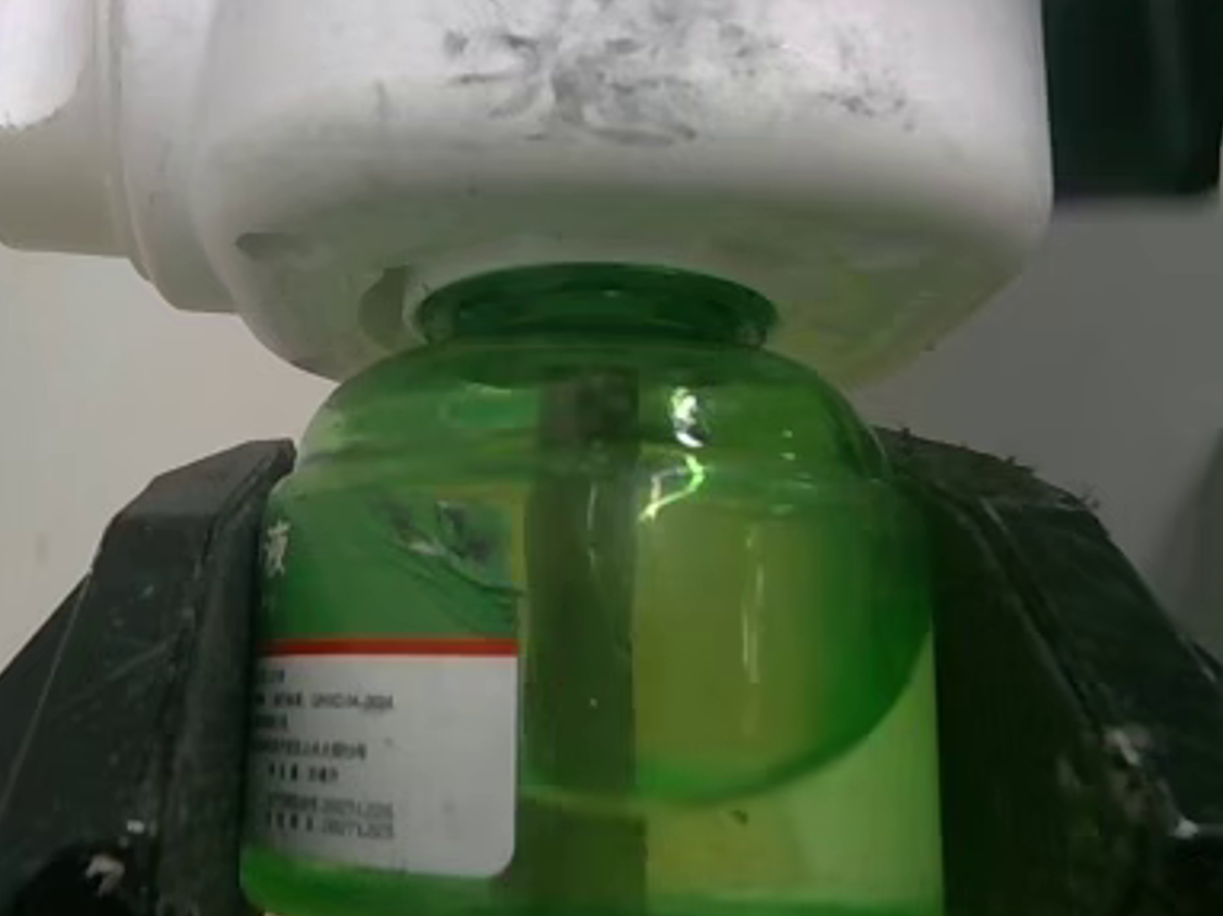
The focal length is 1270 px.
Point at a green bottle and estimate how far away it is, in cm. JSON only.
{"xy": [598, 694], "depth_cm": 6.6}
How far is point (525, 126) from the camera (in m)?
0.062
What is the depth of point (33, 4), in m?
0.080
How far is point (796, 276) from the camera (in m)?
0.074
